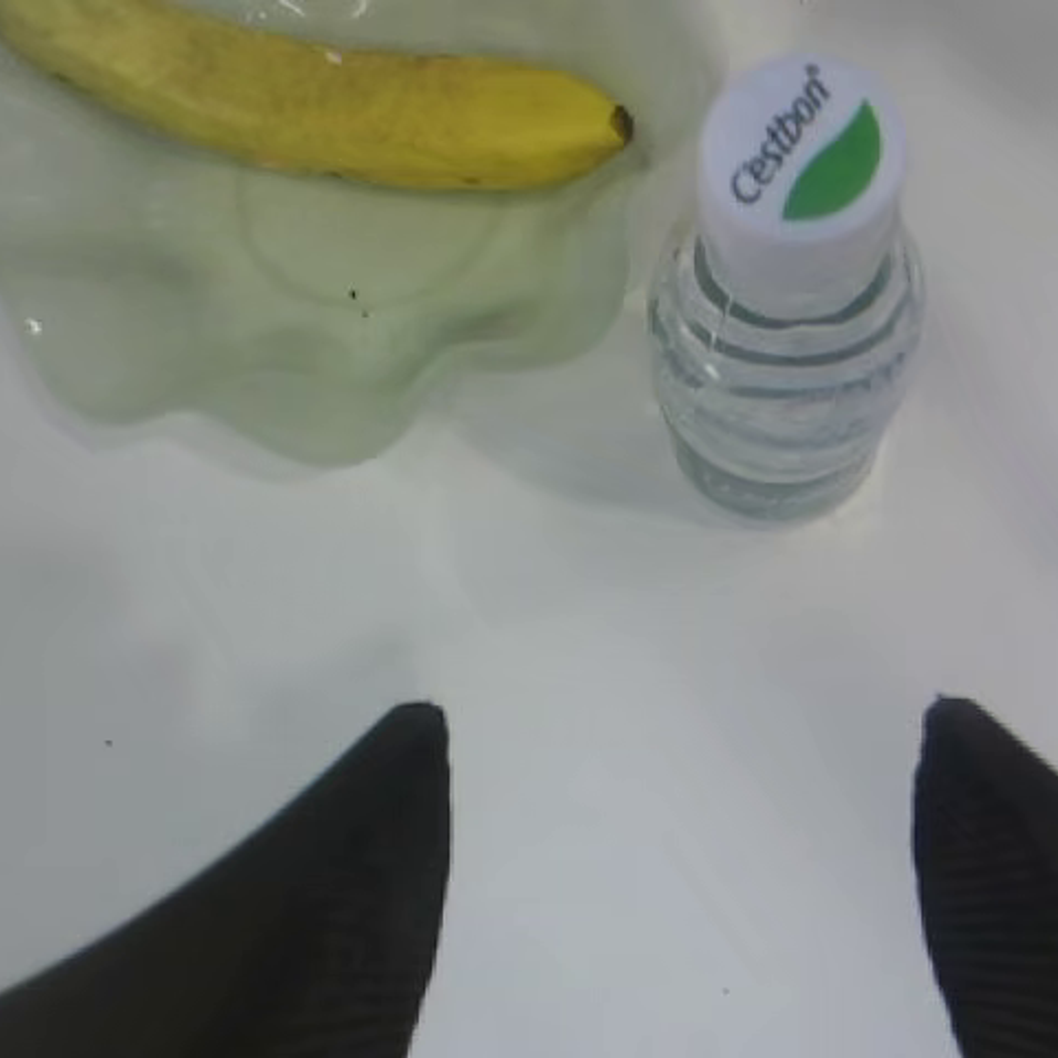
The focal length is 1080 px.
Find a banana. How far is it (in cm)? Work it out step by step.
Pixel: (307, 98)
Edge pixels: (13, 49), (617, 153)
Apparent size = sqrt((617 - 13)^2 + (153 - 49)^2) = 613 px
True size: about 18.2 cm
Depth = focal length * true size / apparent size = 1080 * 18.2 / 613 = 32.1 cm
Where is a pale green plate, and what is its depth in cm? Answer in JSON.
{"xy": [285, 331], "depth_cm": 35.0}
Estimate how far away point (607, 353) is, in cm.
34.5
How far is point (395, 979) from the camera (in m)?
0.10
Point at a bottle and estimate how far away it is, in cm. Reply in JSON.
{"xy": [801, 166], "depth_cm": 16.2}
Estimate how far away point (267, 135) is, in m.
0.34
